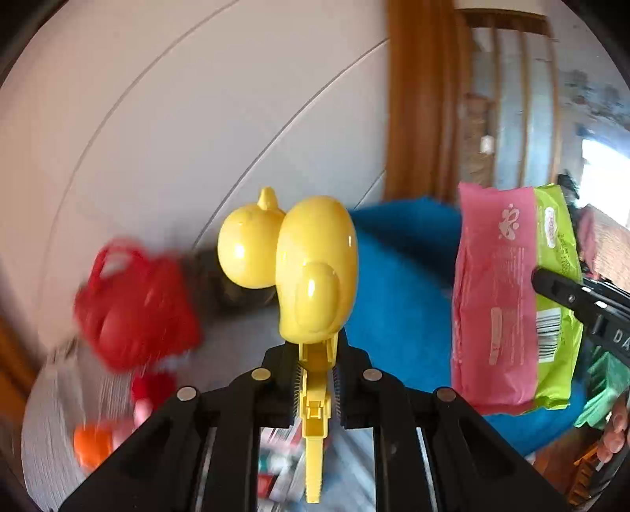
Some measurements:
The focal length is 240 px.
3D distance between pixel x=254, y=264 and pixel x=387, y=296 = 27.7 centimetres
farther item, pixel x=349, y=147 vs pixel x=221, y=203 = pixel x=349, y=147
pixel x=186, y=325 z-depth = 45.2 centimetres
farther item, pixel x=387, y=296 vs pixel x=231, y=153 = pixel x=231, y=153
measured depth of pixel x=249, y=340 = 53.7 centimetres
